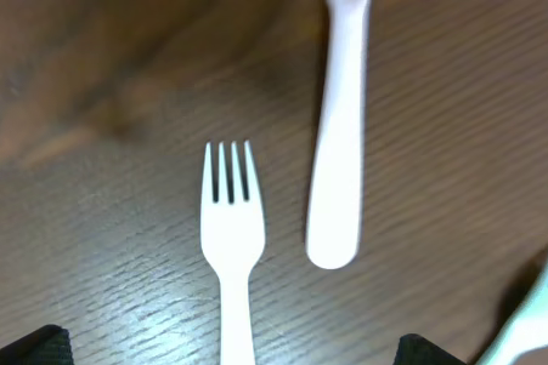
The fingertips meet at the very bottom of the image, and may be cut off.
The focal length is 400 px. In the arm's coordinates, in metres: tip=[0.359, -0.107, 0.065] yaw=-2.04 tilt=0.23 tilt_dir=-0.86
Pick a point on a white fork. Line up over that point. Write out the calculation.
White fork: pixel (540, 323)
Where the gripper would land: (215, 262)
Gap right in the picture ≈ 0.149 m
Gap up in the picture ≈ -0.031 m
Picture right, in the arm's axes = (cos(yaw), sin(yaw)) = (cos(-2.04), sin(-2.04)) = (-0.452, -0.892)
Picture up, in the arm's axes = (-sin(yaw), cos(yaw)) = (0.892, -0.452)
Move = gap right · picture right + gap up · picture up = 0.149 · (-0.452, -0.892) + (-0.031) · (0.892, -0.452) = (-0.095, -0.119) m
Target = tip + move = (0.359, -0.107) + (-0.095, -0.119) = (0.264, -0.226) m
Length of the move = √((-0.095)² + (-0.119)²) = 0.152 m
Already lined up (within 0.02 m)? 0.152 ≥ 0.02, so no
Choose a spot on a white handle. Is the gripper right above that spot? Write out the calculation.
White handle: pixel (337, 175)
Where the gripper would land: (215, 262)
Gap right in the picture ≈ 0.049 m
Gap up in the picture ≈ 0.037 m
Picture right, in the arm's axes = (cos(yaw), sin(yaw)) = (cos(-2.04), sin(-2.04)) = (-0.452, -0.892)
Picture up, in the arm's axes = (-sin(yaw), cos(yaw)) = (0.892, -0.452)
Move = gap right · picture right + gap up · picture up = 0.049 · (-0.452, -0.892) + 0.037 · (0.892, -0.452) = (0.011, -0.060) m
Target = tip + move = (0.359, -0.107) + (0.011, -0.060) = (0.370, -0.167) m
Length of the move = √(0.011² + (-0.060)²) = 0.061 m
Lined up (within 0.02 m)? 0.061 ≥ 0.02, so no
